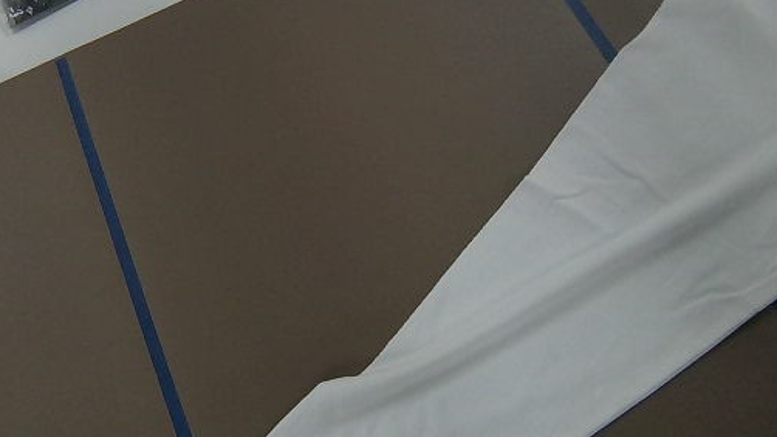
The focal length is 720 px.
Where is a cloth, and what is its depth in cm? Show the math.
Position in the image: (664, 219)
Endpoints: (531, 173), (724, 335)
Apparent size = sqrt((724 - 531)^2 + (335 - 173)^2) = 252 px
Physical size ≈ 16.7 cm
Distance = focal length * physical size / apparent size = 720 * 16.7 / 252 = 47.7 cm
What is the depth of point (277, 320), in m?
0.52
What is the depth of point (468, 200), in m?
0.53
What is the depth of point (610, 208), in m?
0.51
